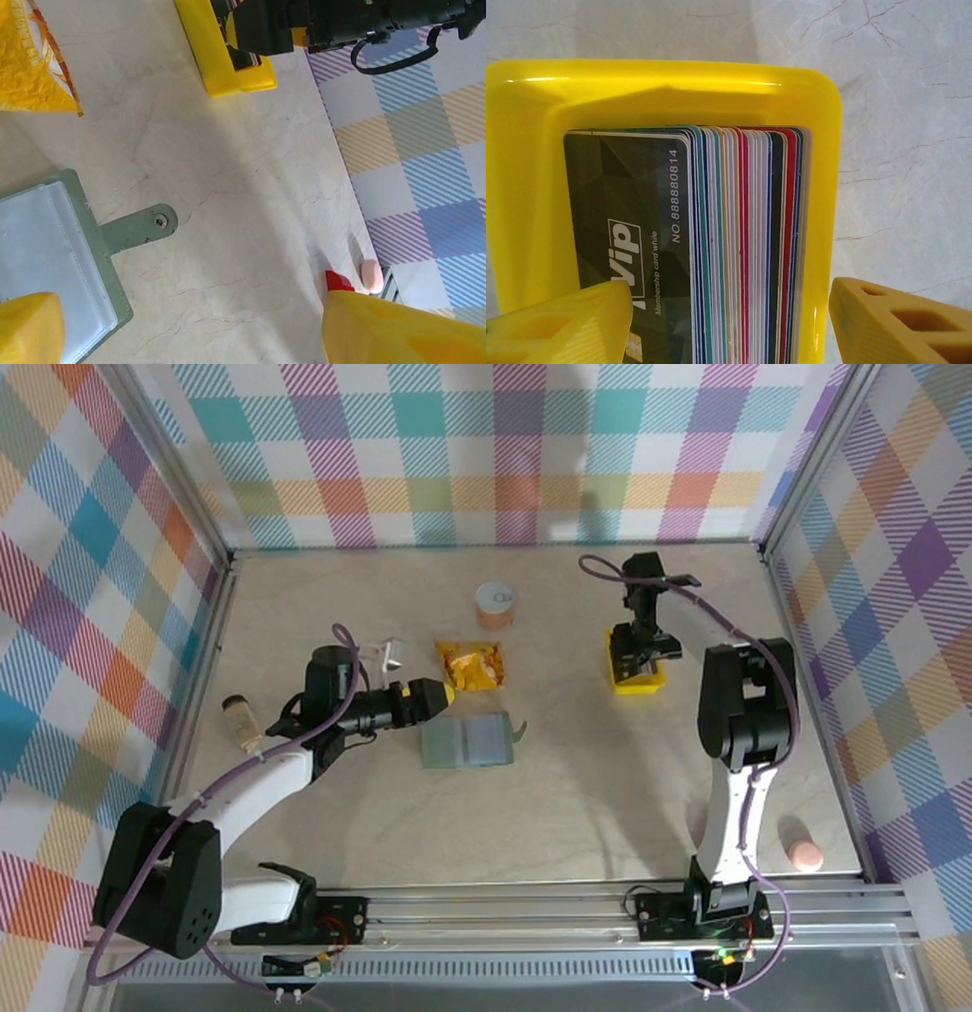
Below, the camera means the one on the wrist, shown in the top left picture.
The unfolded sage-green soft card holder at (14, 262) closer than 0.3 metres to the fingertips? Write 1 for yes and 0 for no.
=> 1
